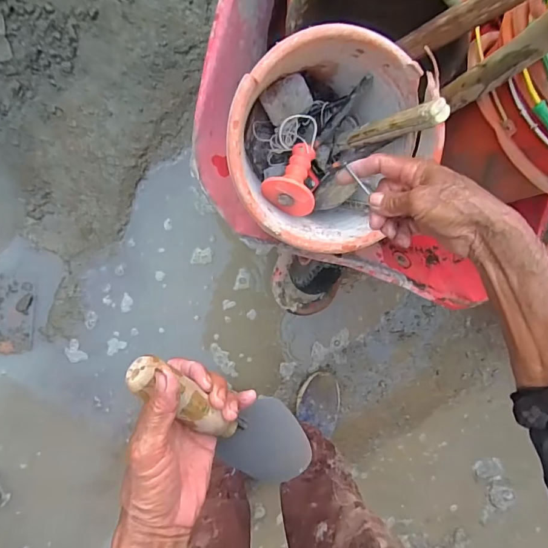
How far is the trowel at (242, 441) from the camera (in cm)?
43.5
